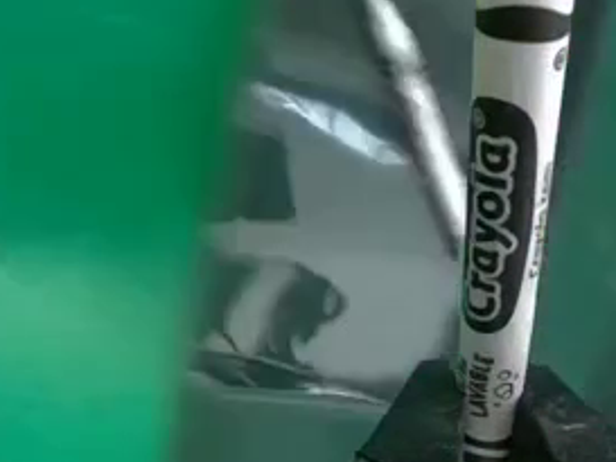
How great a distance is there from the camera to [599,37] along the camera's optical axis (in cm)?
24.7

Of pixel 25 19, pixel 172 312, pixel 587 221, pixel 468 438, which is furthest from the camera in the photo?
pixel 587 221

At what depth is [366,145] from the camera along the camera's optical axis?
23.6cm

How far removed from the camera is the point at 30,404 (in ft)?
0.74

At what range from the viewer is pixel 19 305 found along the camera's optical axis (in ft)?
0.72

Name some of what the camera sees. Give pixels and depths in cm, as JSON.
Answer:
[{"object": "grey crayon", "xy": [508, 179], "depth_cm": 7.7}]

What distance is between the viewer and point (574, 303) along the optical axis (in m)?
0.26

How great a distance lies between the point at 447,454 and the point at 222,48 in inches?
6.71

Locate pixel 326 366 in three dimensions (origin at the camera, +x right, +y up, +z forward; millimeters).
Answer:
(7, -45, 245)

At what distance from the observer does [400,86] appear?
0.24 meters

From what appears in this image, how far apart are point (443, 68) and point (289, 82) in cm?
5.1

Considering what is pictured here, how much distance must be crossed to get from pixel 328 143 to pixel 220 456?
0.352 feet

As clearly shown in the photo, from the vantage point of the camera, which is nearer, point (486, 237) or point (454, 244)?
point (486, 237)

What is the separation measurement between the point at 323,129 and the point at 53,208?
8.1cm

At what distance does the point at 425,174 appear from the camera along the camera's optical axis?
24.2cm

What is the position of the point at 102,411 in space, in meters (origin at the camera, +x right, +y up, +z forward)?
(-0.061, -0.055, 0.231)

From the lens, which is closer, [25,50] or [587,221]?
[25,50]

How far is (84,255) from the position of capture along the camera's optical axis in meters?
0.22
